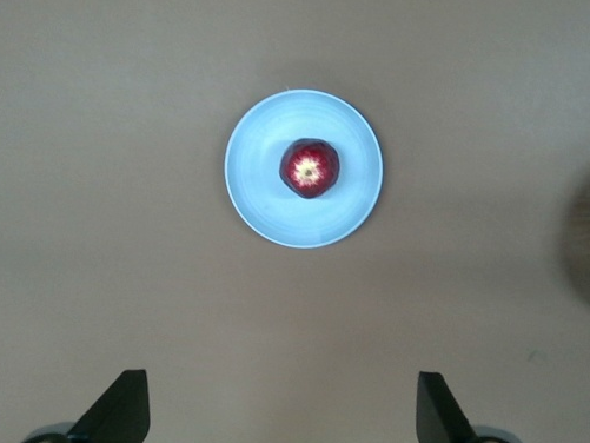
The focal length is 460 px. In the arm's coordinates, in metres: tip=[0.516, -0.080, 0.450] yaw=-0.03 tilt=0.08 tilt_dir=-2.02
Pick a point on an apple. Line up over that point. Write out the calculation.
Apple: pixel (310, 169)
Spot straight below the gripper: (314, 219)
Offset right in the picture ≈ -0.001 m
Offset up in the picture ≈ 0.070 m
Picture right, in the arm's axes = (cos(yaw), sin(yaw)) = (cos(-0.03), sin(-0.03)) = (1.000, -0.030)
Picture up, in the arm's axes = (-sin(yaw), cos(yaw)) = (0.030, 1.000)
Move = offset right · picture right + offset up · picture up = -0.001 · (1.000, -0.030) + 0.070 · (0.030, 1.000) = (0.001, 0.070) m
Target = tip + move = (0.516, -0.080) + (0.001, 0.070) = (0.517, -0.010) m
Distance to move = √(0.001² + 0.070²) = 0.070 m
Lined up already (within 0.02 m)? 0.070 ≥ 0.02, so no
